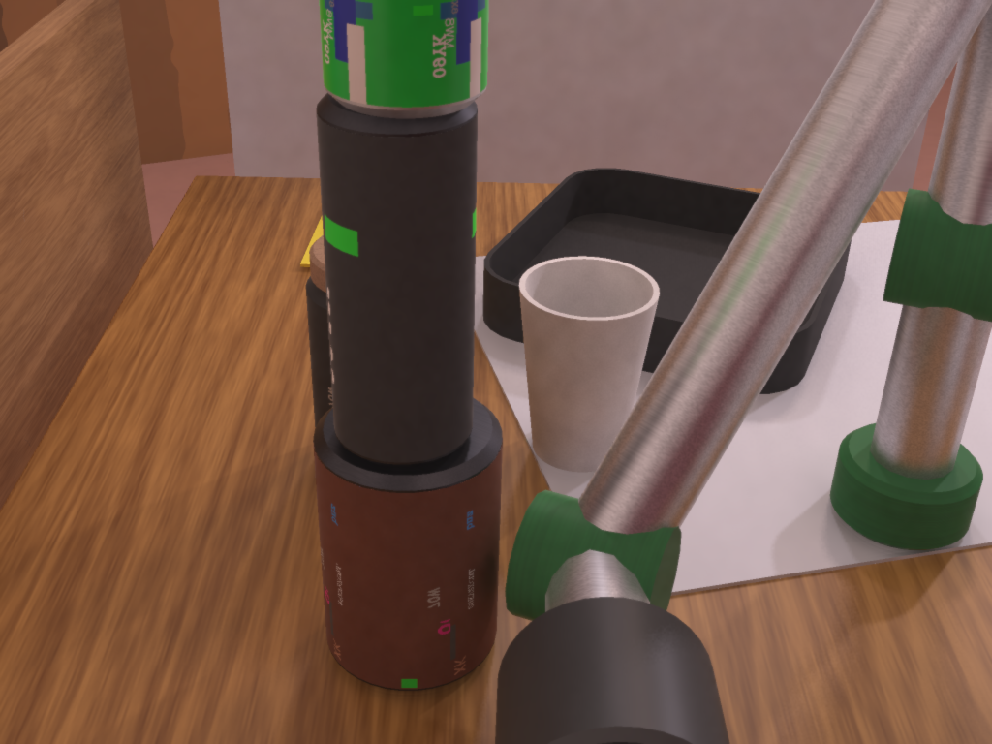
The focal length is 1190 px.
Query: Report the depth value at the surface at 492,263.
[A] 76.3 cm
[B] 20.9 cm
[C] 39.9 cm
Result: [A] 76.3 cm
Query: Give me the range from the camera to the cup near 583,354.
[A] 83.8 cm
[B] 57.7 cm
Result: [B] 57.7 cm
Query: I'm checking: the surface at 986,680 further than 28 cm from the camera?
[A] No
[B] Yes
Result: [B] Yes
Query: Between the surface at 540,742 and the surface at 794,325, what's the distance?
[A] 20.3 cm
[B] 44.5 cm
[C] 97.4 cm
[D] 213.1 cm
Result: [A] 20.3 cm
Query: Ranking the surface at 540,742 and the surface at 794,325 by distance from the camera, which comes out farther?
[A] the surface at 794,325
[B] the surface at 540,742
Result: [A] the surface at 794,325
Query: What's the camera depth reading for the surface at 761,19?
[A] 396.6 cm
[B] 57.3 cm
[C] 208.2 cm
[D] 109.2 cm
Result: [D] 109.2 cm
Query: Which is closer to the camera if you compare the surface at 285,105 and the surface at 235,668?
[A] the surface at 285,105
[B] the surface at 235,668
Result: [B] the surface at 235,668
